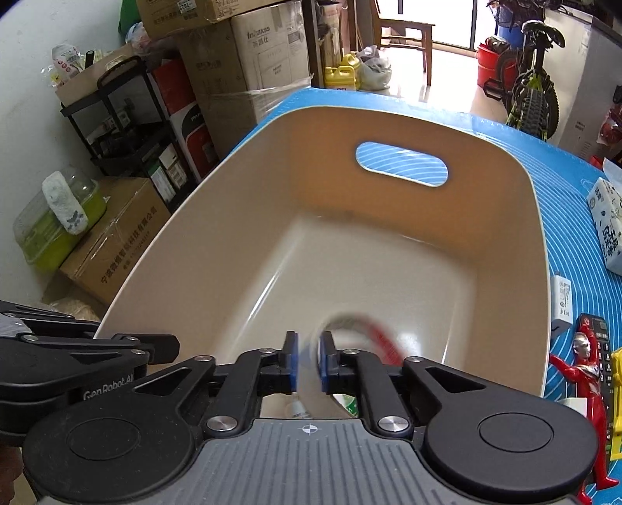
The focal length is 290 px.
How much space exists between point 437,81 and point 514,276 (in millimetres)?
2012

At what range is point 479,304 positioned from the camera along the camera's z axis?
0.672ft

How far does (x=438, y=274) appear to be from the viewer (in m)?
0.24

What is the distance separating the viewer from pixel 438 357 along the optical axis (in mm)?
206

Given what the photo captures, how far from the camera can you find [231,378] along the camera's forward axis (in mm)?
78

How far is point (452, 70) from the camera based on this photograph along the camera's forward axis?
1.64 meters

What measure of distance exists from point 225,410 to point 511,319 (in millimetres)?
158

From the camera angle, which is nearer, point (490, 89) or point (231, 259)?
point (231, 259)

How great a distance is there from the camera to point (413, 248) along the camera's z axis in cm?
26.3

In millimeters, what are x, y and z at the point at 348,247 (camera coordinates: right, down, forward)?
(36, -24, 272)

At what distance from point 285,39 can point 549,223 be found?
93.8 centimetres

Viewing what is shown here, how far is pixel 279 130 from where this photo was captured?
213 millimetres

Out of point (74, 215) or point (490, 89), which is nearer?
point (74, 215)

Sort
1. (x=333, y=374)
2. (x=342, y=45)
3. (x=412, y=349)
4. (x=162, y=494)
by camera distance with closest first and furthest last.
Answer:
(x=162, y=494) < (x=333, y=374) < (x=412, y=349) < (x=342, y=45)

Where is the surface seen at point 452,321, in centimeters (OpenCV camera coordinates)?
(11.9, 4.0, 22.0)

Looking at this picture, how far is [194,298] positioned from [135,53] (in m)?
0.93

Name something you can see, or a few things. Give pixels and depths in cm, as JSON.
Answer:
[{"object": "blurred tape roll", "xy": [366, 333], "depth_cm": 22.6}]

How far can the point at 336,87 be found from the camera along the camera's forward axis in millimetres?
1167
